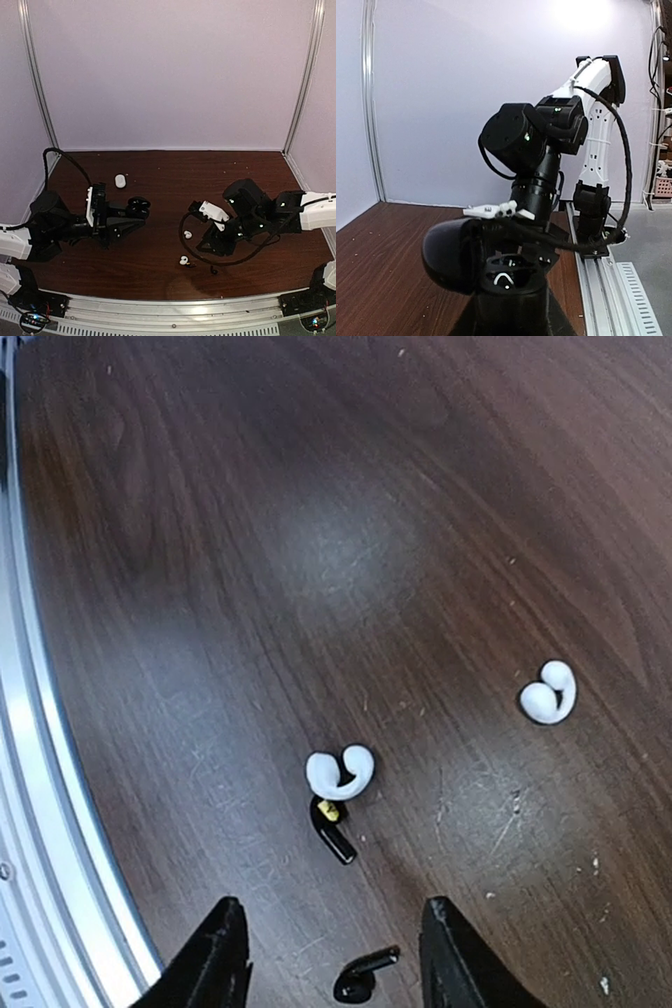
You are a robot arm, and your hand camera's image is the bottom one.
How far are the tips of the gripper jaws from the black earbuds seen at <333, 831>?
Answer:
10.3 cm
